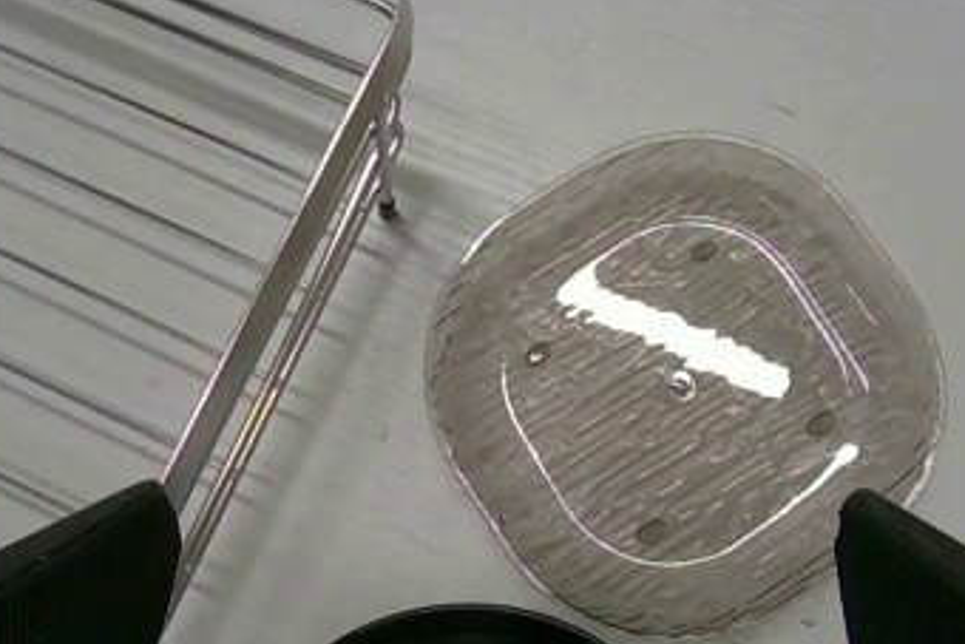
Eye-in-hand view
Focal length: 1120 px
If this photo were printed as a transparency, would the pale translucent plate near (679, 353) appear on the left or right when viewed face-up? right
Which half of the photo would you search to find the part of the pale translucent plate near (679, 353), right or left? right
